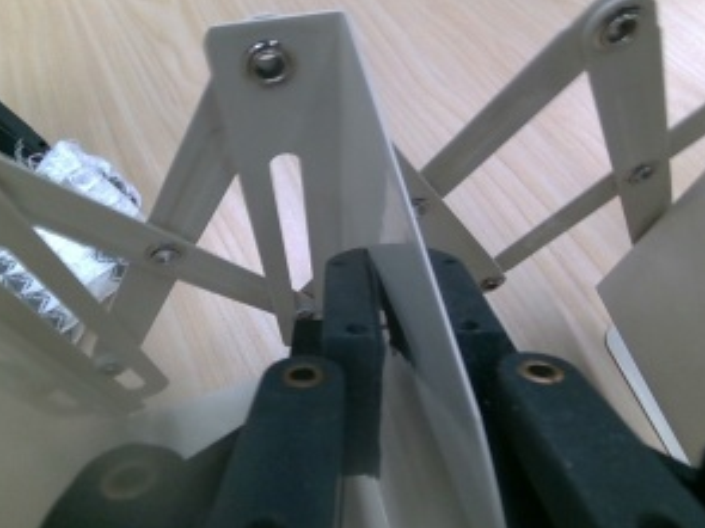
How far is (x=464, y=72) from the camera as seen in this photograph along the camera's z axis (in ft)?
1.013

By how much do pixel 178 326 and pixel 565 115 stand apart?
233 millimetres

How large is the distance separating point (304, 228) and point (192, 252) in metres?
0.129

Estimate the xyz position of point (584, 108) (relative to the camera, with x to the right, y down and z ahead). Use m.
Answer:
(0.131, -0.088, 0.294)

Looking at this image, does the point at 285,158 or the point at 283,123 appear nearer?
the point at 283,123

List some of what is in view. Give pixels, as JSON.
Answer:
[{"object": "rack divider", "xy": [364, 216]}]

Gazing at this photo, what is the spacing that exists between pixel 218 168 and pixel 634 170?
0.361ft

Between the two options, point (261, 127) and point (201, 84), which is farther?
point (201, 84)

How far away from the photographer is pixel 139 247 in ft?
0.354

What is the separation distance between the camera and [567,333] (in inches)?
8.86

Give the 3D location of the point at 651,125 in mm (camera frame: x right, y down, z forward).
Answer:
(68, -31, 118)

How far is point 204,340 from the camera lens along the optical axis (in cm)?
22.1

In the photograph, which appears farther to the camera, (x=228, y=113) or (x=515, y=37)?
(x=515, y=37)

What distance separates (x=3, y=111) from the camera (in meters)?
0.238

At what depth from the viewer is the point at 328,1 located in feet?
1.136

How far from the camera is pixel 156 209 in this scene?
0.343ft

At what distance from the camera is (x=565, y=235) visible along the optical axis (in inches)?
9.87

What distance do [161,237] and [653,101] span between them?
106 millimetres
